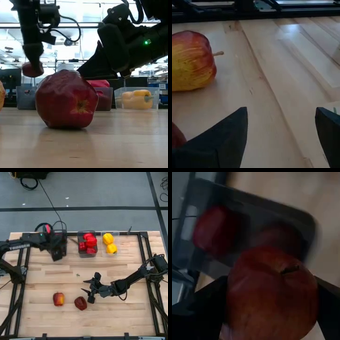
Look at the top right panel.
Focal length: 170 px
From where this photo was taken, how far away is the red-yellow apple at x=178, y=61? Answer in cm.
Answer: 19.3 centimeters
Relative to the TCP, is the red-yellow apple at x=178, y=61 off to the right?
Answer: no
quick one: wrist camera frame, up or down for the fingers to point at the red-yellow apple at x=178, y=61
Answer: up
